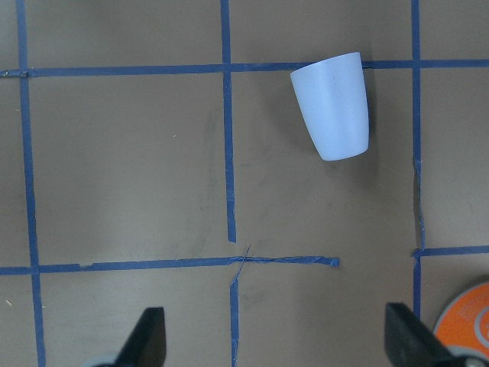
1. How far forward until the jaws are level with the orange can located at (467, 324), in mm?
Looks like 245 mm.
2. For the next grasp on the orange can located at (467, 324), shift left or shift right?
Easy: right.
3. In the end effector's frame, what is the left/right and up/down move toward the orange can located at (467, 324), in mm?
Shift 247 mm right and 133 mm down.
